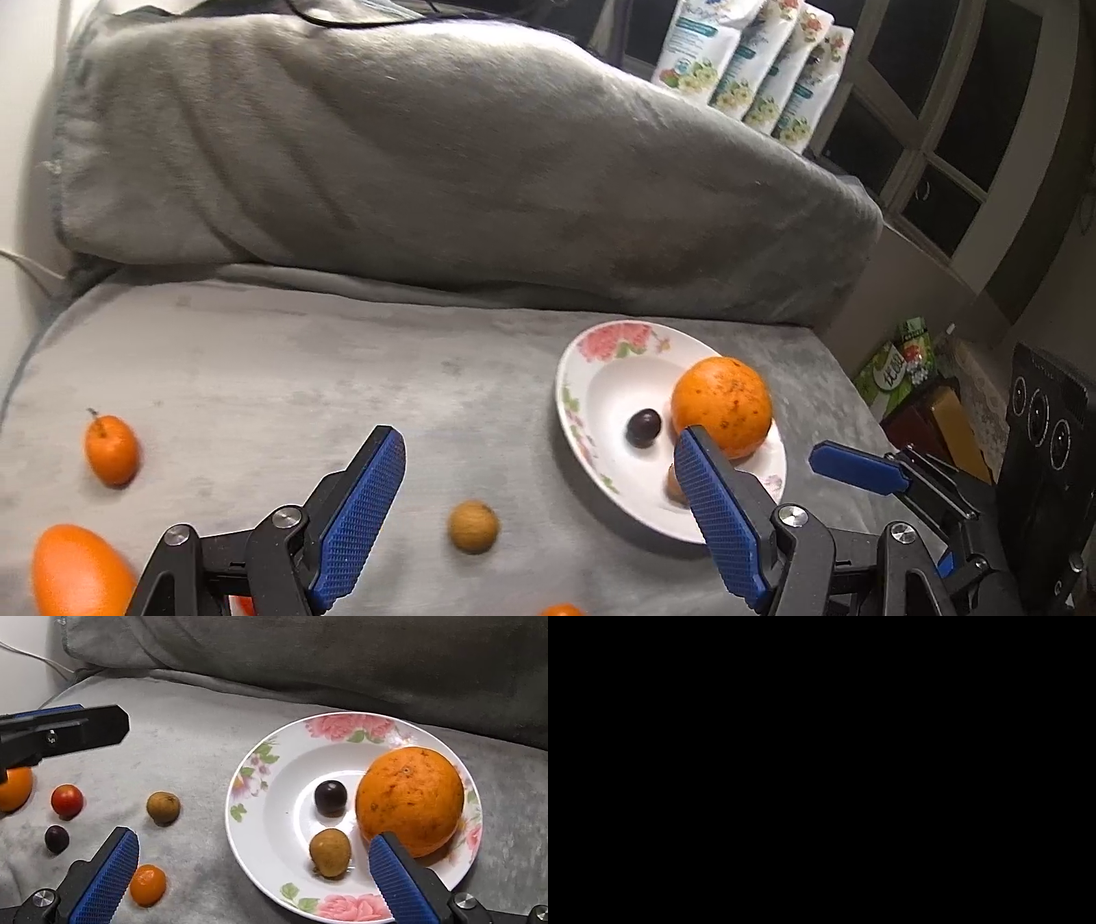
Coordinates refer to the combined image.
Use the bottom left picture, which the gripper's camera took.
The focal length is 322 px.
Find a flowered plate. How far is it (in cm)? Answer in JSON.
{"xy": [265, 782], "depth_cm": 23.9}
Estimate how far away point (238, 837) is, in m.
0.196
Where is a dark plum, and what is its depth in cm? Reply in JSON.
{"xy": [330, 798], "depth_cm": 22.0}
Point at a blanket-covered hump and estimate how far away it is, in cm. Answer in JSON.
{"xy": [354, 616], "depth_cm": 25.3}
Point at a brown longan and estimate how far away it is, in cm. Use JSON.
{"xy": [330, 852], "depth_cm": 18.3}
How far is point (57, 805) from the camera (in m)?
0.258
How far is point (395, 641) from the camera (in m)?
0.251
